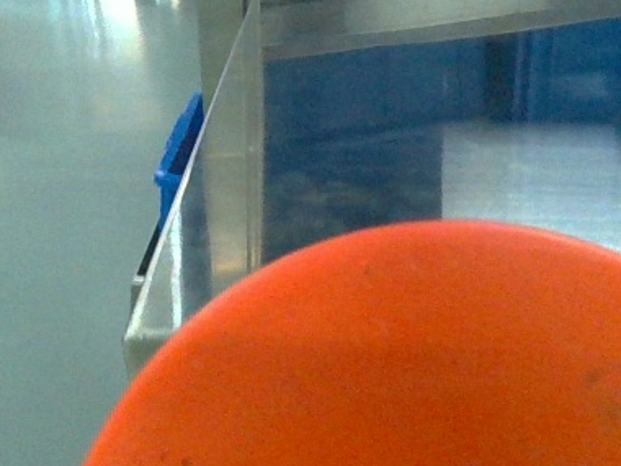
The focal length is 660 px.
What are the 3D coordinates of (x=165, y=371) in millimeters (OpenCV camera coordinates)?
(-14, 13, 63)

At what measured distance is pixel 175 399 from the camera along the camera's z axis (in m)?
0.062

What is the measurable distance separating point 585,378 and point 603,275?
0.012 m

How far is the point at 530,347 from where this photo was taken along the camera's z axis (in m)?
0.060

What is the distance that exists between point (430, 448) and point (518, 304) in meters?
0.016

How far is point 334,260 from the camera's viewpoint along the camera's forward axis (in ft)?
0.221

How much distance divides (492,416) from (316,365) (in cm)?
1.6

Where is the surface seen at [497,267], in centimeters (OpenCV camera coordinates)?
(1.9, 0.3, 6.6)

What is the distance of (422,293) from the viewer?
0.064 meters

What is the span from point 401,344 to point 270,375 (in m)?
0.012

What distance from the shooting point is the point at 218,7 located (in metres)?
0.675

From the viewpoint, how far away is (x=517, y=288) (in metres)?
0.064

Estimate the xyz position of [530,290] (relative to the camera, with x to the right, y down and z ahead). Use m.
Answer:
(0.021, 0.006, 0.064)

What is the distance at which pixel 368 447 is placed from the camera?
0.191ft

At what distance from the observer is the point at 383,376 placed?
6.0 cm

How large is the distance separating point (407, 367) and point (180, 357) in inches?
0.85

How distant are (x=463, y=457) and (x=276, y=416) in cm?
1.7

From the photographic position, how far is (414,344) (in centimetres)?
6.1
